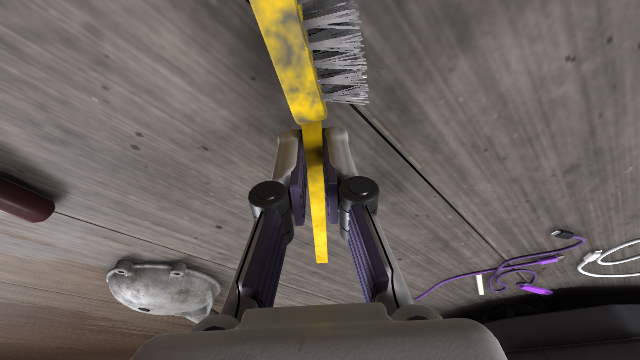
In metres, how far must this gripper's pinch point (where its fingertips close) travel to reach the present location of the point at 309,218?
0.13

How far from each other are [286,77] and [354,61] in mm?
26

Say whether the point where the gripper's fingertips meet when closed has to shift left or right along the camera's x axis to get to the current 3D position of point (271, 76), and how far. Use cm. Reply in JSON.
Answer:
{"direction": "left", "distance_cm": 2.3}

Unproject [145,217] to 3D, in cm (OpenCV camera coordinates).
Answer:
(-15.8, 3.4, 24.9)

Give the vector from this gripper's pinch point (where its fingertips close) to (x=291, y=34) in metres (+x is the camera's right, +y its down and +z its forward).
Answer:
(-0.007, -0.040, -0.046)

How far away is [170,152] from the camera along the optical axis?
0.19 metres

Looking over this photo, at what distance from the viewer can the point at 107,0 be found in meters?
0.12

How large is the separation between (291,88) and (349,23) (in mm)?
33

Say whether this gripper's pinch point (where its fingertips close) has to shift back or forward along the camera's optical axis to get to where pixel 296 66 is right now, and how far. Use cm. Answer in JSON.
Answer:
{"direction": "back", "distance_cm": 3.8}

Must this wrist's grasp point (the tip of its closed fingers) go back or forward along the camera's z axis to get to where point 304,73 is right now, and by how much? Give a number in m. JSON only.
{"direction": "back", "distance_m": 0.035}

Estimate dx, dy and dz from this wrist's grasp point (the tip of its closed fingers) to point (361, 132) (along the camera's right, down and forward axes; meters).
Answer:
(0.030, -0.024, 0.045)

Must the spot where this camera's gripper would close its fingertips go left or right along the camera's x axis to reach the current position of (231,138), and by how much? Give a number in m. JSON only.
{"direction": "left", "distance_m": 0.056}

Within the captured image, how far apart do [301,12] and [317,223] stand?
4.84 inches

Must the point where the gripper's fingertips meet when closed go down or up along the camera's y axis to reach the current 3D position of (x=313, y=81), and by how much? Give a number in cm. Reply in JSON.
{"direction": "up", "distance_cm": 2.9}

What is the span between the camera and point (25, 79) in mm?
146

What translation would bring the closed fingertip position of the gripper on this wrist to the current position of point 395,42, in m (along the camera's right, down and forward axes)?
(0.041, -0.061, 0.002)

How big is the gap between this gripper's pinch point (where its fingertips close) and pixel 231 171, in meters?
0.09

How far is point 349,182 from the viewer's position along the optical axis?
10.5 centimetres

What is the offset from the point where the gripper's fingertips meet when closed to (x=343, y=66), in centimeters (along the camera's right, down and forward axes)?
(1.2, -3.5, -3.3)

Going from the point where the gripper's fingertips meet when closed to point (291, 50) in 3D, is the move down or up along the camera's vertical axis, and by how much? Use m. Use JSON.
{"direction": "up", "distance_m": 0.037}
